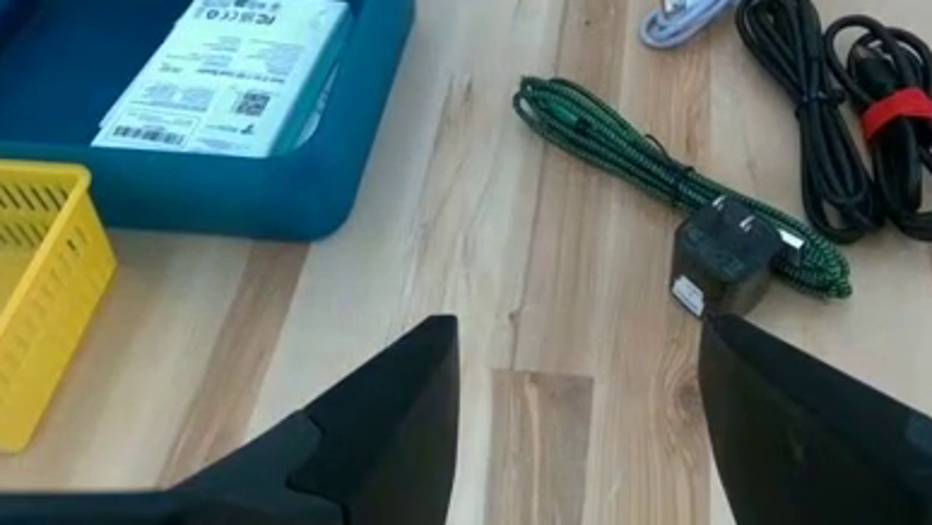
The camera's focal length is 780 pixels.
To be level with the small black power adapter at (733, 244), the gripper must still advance 16.9 cm.
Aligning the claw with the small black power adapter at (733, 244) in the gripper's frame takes 6.9 cm to the right and 5.2 cm down.
